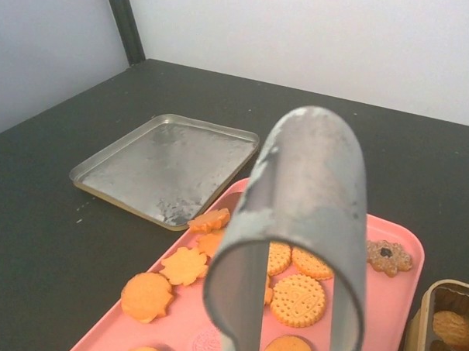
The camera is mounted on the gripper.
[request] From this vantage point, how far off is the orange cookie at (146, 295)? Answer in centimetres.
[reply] 28.2cm
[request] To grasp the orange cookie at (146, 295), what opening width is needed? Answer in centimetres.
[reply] 3.9cm
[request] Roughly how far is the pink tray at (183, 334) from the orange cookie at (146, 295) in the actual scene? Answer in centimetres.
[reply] 4.5cm
